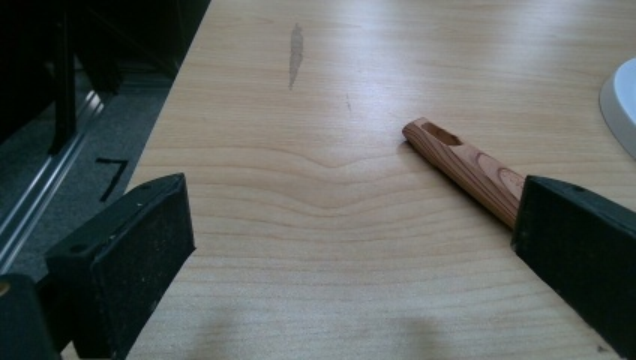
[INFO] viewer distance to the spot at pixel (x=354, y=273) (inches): 4.9
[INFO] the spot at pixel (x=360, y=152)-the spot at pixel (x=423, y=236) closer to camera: spot at pixel (x=423, y=236)
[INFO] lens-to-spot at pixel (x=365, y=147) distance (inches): 6.8
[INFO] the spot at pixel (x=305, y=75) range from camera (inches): 8.4
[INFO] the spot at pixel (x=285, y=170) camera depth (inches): 6.2
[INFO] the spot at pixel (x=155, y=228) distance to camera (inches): 2.8
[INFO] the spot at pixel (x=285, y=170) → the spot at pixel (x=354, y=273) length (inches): 2.4
